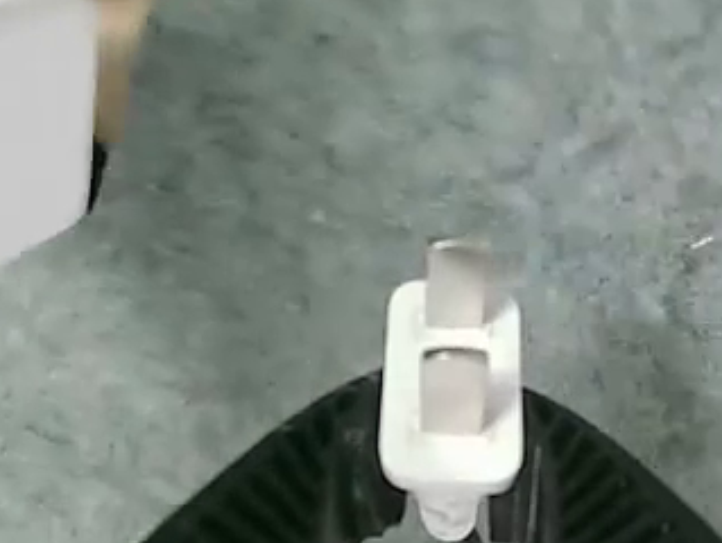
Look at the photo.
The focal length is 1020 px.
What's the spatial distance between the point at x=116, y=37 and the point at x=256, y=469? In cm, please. 10.9 cm
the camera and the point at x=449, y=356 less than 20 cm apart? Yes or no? yes
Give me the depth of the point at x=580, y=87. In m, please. 0.170 m
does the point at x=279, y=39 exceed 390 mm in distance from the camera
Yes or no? no
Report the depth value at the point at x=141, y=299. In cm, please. 22.1 cm
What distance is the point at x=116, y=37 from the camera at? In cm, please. 19.3 cm
